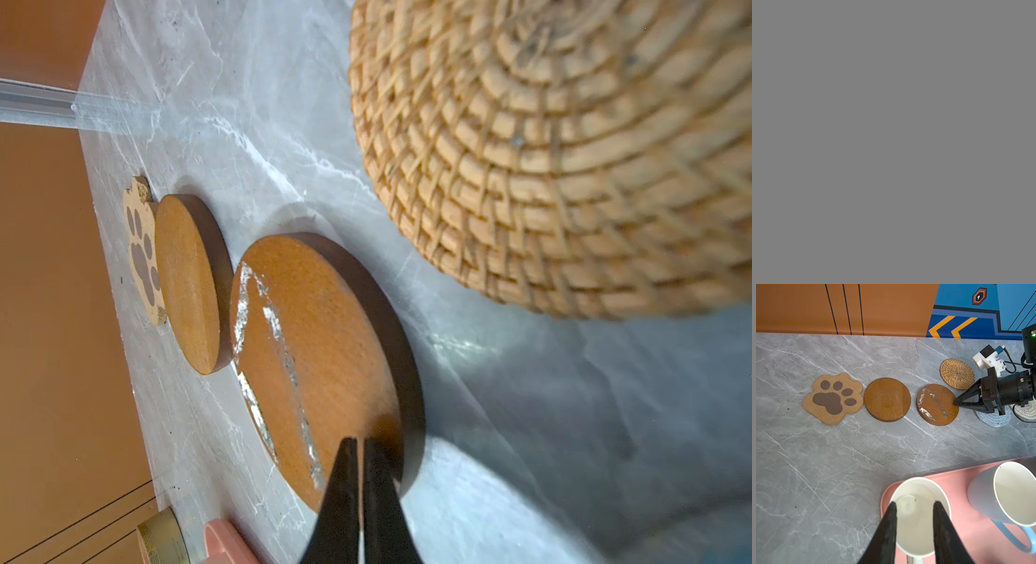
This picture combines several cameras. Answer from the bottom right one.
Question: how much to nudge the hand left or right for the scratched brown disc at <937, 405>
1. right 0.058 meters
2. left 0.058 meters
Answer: 1

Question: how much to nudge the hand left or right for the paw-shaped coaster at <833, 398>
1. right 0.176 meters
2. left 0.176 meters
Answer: 2

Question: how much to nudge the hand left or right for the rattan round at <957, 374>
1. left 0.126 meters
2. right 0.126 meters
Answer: 2

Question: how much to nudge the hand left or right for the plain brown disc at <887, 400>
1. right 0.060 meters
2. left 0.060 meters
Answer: 2

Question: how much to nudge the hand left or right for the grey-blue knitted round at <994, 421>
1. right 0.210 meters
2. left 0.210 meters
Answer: 1

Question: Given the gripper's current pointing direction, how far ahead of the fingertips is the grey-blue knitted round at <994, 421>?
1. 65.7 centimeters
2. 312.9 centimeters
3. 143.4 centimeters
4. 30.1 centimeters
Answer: 4

